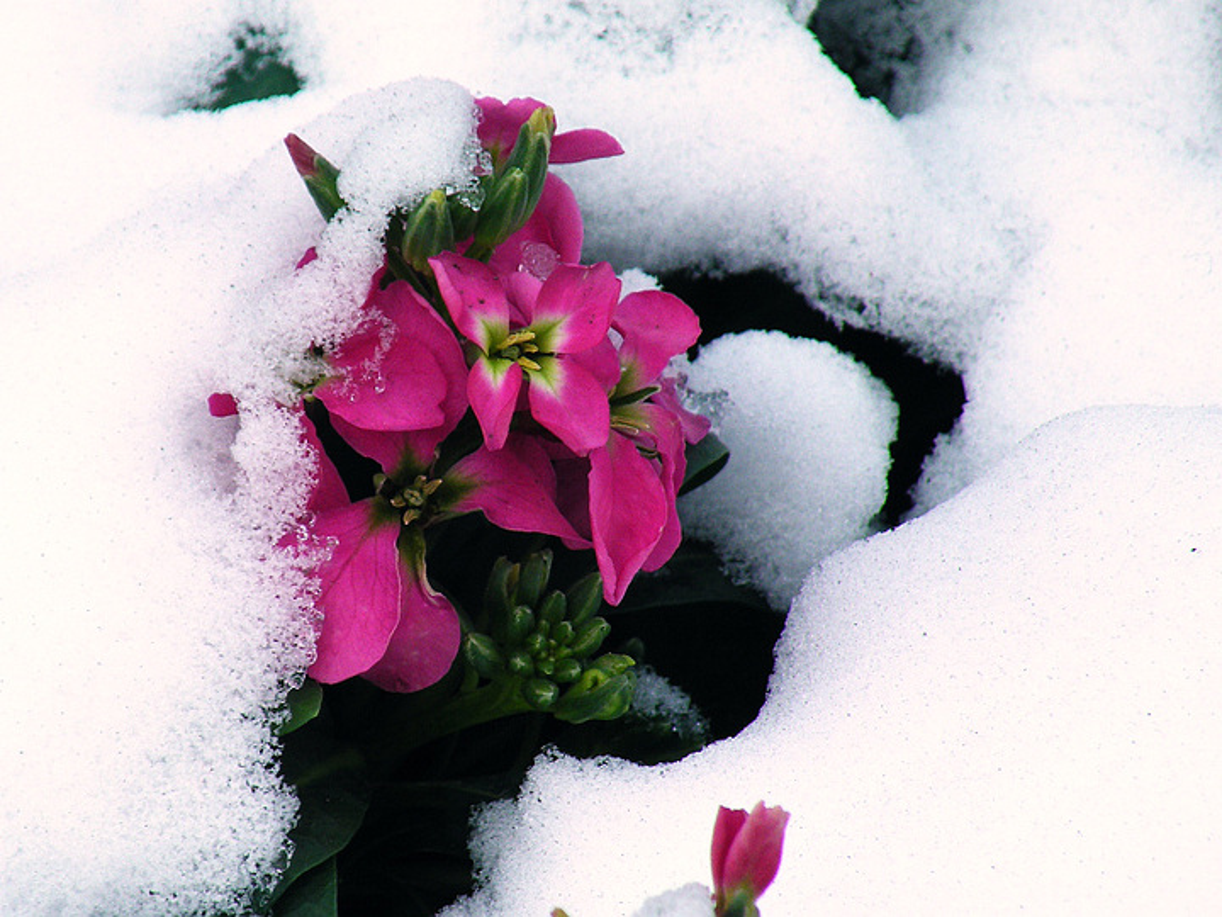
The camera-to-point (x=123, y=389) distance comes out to 24.1 cm.
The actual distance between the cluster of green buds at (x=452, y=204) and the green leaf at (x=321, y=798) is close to 8.4 cm.
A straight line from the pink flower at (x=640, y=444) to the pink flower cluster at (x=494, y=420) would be 3.0 cm long.
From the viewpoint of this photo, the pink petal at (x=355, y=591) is 22.3 cm away.
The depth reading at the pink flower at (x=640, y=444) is 23.9 cm.
